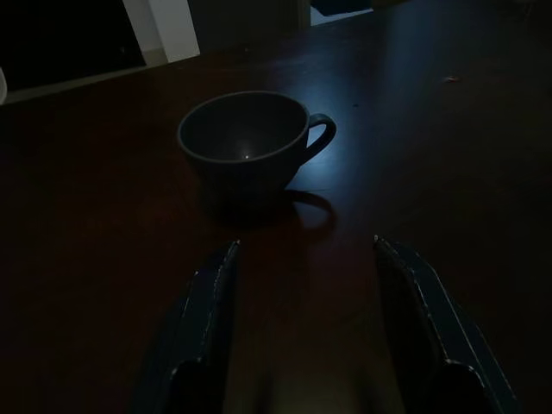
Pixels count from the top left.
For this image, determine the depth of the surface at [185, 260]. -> approx. 25.0 centimeters
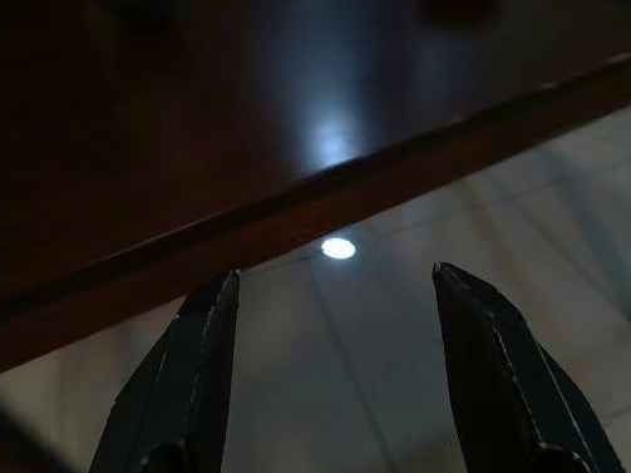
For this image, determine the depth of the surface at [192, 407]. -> approx. 7.1 centimeters
